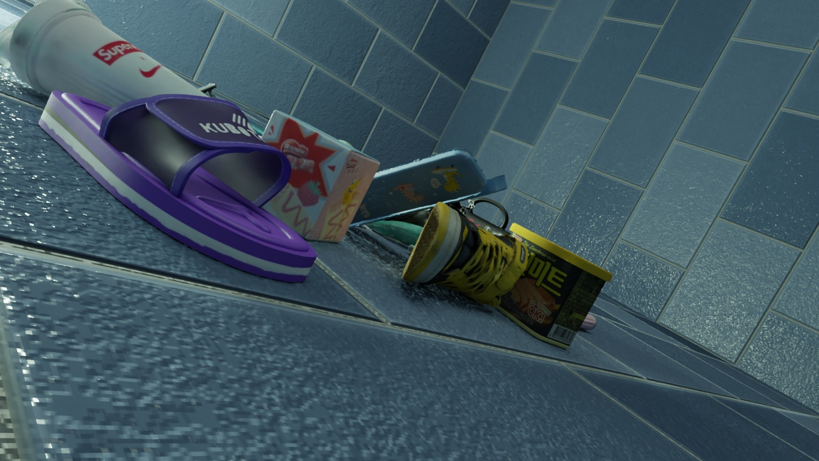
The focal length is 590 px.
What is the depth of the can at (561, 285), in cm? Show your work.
Edge pixels: (509, 227), (610, 280)
Physical size parallel to the image plane ≈ 13.7 cm
Size in the image = √((610 − 509)² + (280 − 227)²) = 114 px
Depth = focal length × physical size ÷ size in the image = 590 × 13.7 ÷ 114 = 70.9 cm
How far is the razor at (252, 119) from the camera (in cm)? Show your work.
Edge pixels: (204, 84), (263, 129)
Physical size parallel to the image plane ≈ 10.7 cm
Size in the image = √((263 − 204)² + (129 − 84)²) = 74 px
Depth = focal length × physical size ÷ size in the image = 590 × 10.7 ÷ 74 = 85.3 cm
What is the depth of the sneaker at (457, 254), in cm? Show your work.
Edge pixels: (418, 236), (515, 283)
Physical size parallel to the image plane ≈ 11.3 cm
Size in the image = √((515 − 418)² + (283 − 236)²) = 108 px
Depth = focal length × physical size ÷ size in the image = 590 × 11.3 ÷ 108 = 61.7 cm
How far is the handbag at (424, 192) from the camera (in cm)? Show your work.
Edge pixels: (384, 204), (484, 176)
Physical size parallel to the image plane ≈ 16.8 cm
Size in the image = √((484 − 384)² + (204 − 176)²) = 104 px
Depth = focal length × physical size ÷ size in the image = 590 × 16.8 ÷ 104 = 95.3 cm
